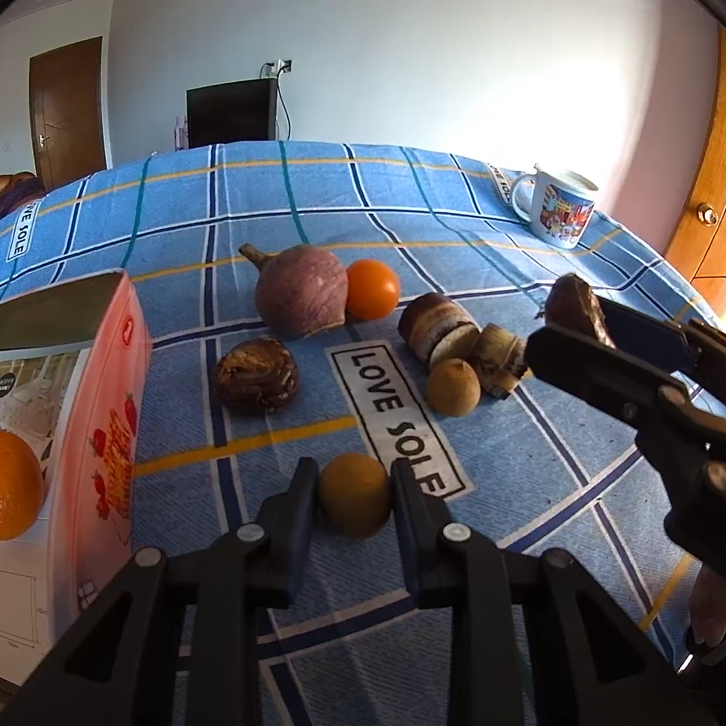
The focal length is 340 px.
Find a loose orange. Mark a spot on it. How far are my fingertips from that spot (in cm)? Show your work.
Where the fingertips would meet: pixel (353, 471), depth ≈ 13.1 cm
Loose orange: pixel (372, 289), depth ≈ 18.3 cm
Ahead = object depth - fingertip depth = 18.3 - 13.1 = 5.2 cm
Right of the fingertips ≈ 1.1 cm
Down from the fingertips ≈ -8.6 cm
Total distance = √(ahead² + right² + down²) = √(5.2² + 1.1² + (-8.6)²) = 10.1 cm
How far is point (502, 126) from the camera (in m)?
0.813
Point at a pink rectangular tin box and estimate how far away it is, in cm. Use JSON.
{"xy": [115, 391], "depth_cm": 11.3}
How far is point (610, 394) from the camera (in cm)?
7.1
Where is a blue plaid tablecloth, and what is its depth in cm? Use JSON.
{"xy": [531, 458], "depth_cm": 14.5}
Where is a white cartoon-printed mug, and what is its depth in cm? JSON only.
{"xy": [559, 210], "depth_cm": 32.5}
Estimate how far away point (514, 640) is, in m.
0.043
